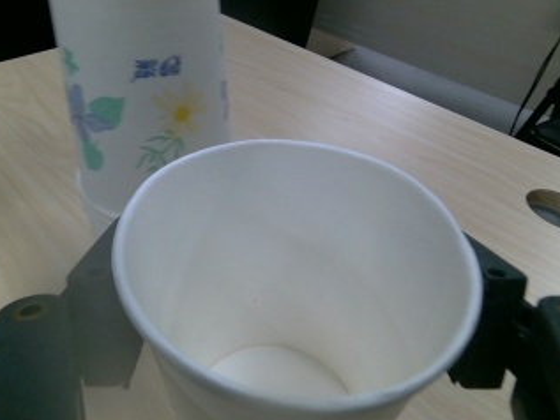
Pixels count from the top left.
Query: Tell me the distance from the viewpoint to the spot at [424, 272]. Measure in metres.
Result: 0.082 metres
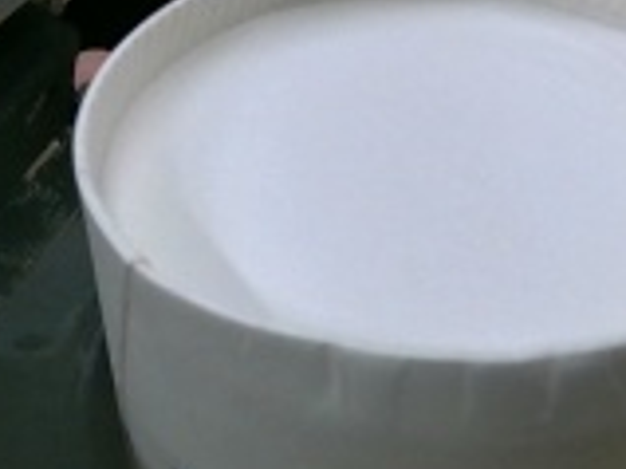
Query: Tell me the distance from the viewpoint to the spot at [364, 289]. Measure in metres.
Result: 0.062 metres
